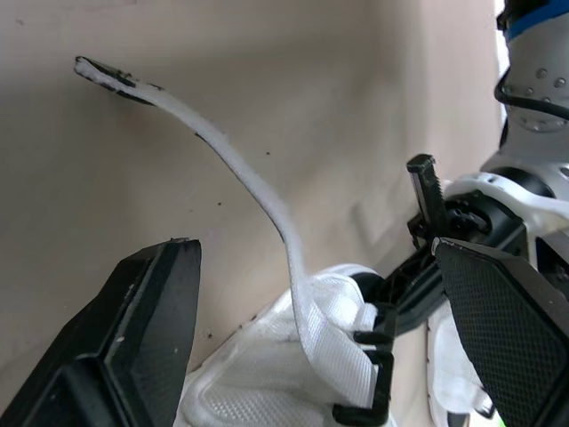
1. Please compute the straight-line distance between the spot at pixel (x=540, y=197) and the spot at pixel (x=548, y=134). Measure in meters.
Around 0.051 meters, point to point.
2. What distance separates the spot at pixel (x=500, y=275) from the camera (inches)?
2.9 inches from the camera.
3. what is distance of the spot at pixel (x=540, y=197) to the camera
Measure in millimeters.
Looks like 180 millimeters.
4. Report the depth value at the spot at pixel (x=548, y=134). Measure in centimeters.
It's about 20.5 centimeters away.
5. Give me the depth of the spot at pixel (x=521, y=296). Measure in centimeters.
I'd estimate 6.7 centimeters.
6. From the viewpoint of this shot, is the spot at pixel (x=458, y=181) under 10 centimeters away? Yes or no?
no
